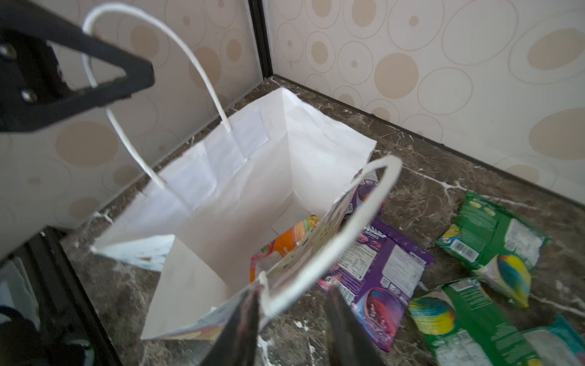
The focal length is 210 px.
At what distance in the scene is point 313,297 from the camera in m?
0.353

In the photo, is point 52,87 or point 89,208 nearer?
point 52,87

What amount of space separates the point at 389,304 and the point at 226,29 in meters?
0.730

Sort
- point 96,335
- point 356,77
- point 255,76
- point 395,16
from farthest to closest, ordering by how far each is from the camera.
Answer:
point 255,76
point 356,77
point 395,16
point 96,335

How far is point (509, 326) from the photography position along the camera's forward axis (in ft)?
0.921

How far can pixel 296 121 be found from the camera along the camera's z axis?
0.248 metres

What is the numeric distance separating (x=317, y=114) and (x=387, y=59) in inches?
15.87

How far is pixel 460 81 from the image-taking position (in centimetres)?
43.1

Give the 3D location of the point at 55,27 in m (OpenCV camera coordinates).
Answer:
(-0.132, -0.080, 0.114)

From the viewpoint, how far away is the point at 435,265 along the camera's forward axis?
0.367m

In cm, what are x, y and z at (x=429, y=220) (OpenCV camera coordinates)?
(27.4, 7.5, 40.9)

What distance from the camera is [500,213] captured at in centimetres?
38.3

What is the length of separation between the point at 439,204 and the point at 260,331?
0.413 meters

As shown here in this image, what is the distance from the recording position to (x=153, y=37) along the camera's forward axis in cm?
46.6

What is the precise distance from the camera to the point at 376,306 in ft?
1.027

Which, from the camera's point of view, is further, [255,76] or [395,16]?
[255,76]

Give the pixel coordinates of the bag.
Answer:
[285,241]

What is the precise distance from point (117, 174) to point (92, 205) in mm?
91
